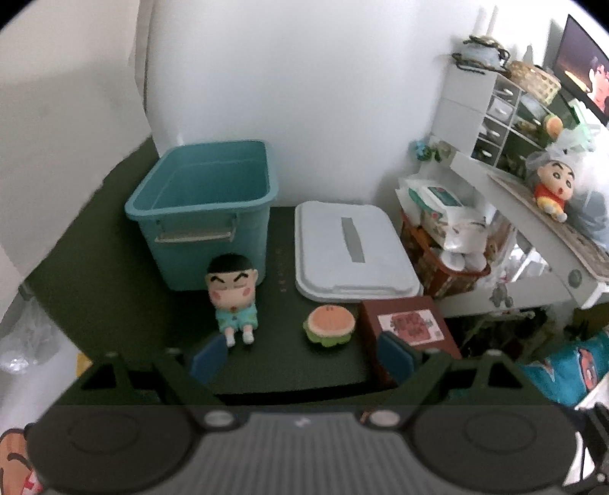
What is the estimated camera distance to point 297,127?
1.695ft

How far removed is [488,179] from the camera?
367 millimetres

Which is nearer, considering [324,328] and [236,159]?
[324,328]

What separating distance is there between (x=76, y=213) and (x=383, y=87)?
1.837ft

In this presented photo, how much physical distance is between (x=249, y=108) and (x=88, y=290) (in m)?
0.43

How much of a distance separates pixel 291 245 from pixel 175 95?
38.4 centimetres

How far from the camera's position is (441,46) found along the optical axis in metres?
0.39

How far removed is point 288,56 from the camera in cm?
40.2

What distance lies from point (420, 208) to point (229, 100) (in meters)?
0.43

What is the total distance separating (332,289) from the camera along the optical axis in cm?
40.1

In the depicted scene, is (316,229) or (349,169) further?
(349,169)

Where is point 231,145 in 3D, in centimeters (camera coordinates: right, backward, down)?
(-14.1, -49.6, -23.6)

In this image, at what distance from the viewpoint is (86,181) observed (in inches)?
9.00

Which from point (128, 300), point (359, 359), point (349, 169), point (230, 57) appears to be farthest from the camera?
point (349, 169)

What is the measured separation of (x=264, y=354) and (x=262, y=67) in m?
0.48

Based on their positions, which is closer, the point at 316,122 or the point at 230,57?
the point at 230,57

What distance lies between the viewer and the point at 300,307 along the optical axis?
0.40 meters

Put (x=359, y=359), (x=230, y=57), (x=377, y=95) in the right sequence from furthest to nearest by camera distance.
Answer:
(x=377, y=95) → (x=230, y=57) → (x=359, y=359)

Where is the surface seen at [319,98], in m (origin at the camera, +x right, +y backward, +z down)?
(0.031, -0.474, -0.328)

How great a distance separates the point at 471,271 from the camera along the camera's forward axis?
427 millimetres

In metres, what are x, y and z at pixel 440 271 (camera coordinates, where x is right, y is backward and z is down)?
(0.237, -0.445, 0.009)

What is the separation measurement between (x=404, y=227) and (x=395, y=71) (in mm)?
336

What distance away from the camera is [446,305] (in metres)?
0.48
